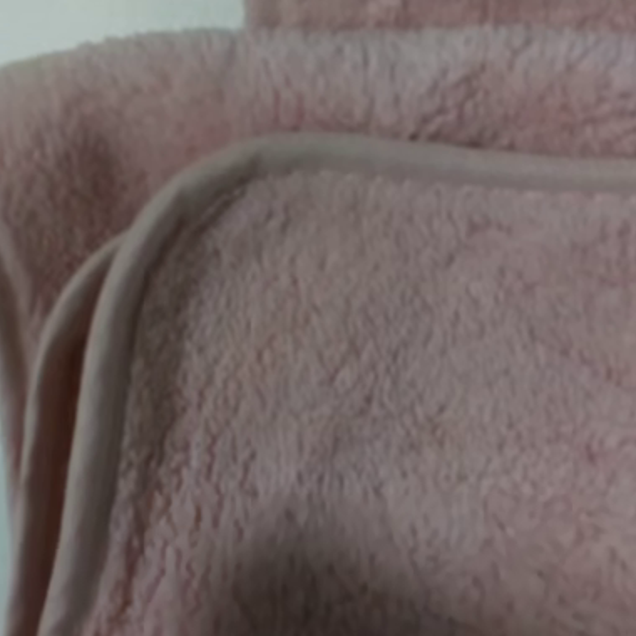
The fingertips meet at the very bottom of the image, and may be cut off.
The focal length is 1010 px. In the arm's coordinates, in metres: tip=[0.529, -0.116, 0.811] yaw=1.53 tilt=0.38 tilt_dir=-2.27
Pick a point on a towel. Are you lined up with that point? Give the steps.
Towel: pixel (385, 429)
Where the gripper would land: (367, 507)
Gap right in the picture: about 0.003 m
Gap up in the picture: about 0.012 m
Picture right, in the arm's axes = (cos(yaw), sin(yaw)) = (cos(1.53), sin(1.53)) = (0.041, 0.999)
Picture up, in the arm's axes = (-sin(yaw), cos(yaw)) = (-0.999, 0.041)
Move = gap right * picture right + gap up * picture up = 0.003 * (0.041, 0.999) + 0.012 * (-0.999, 0.041) = (-0.012, 0.003) m
Target = tip + move = (0.529, -0.116) + (-0.012, 0.003) = (0.517, -0.113) m
Length of the move = sqrt((-0.012)^2 + 0.003^2) = 0.012 m
Lined up (within 0.02 m)? 0.012 < 0.02, so yes
